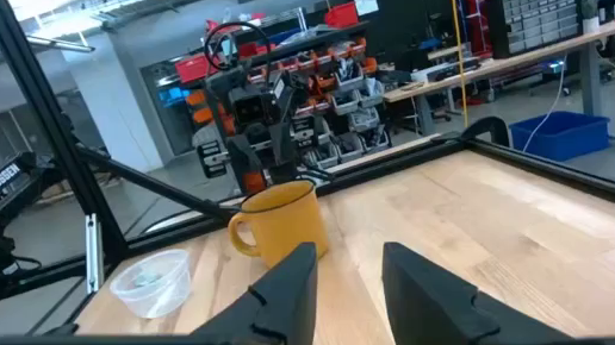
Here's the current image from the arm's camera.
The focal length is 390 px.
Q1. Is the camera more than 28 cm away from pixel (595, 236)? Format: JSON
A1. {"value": true}

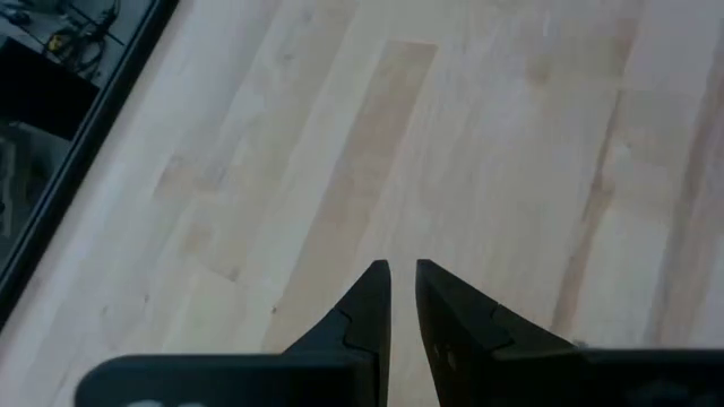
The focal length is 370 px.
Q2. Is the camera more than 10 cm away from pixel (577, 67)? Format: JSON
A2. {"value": true}

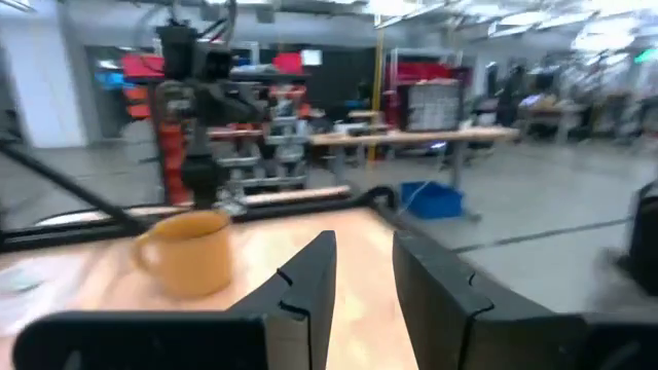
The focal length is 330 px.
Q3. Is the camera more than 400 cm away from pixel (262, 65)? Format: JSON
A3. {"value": false}

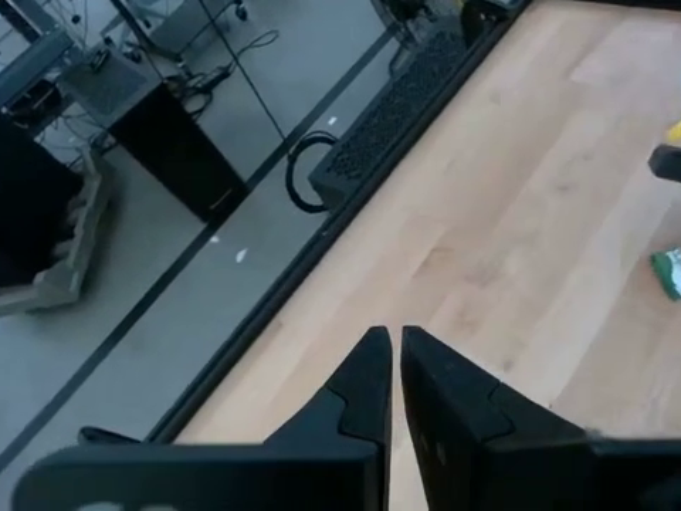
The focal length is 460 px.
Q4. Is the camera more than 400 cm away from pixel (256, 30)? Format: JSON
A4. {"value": false}

